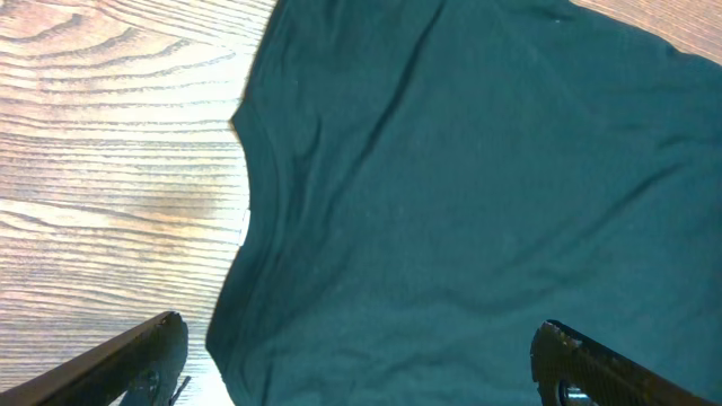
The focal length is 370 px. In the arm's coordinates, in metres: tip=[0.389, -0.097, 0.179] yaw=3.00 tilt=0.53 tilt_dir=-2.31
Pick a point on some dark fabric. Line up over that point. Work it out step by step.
Dark fabric: pixel (480, 134)
Where the gripper would land: (281, 243)
Error right in the picture: about 0.168 m
Error up in the picture: about 0.091 m
Picture right, in the arm's axes = (cos(yaw), sin(yaw)) = (cos(3.00), sin(3.00)) = (-0.990, 0.141)
Picture up, in the arm's axes = (-sin(yaw), cos(yaw)) = (-0.141, -0.990)
Move = error right * picture right + error up * picture up = 0.168 * (-0.990, 0.141) + 0.091 * (-0.141, -0.990) = (-0.179, -0.066) m
Goal = tip + move = (0.389, -0.097) + (-0.179, -0.066) = (0.210, -0.163) m
Distance to move = sqrt((-0.179)^2 + (-0.066)^2) = 0.191 m
Lined up before the move (within 0.02 m)? 0.191 >= 0.02, so no
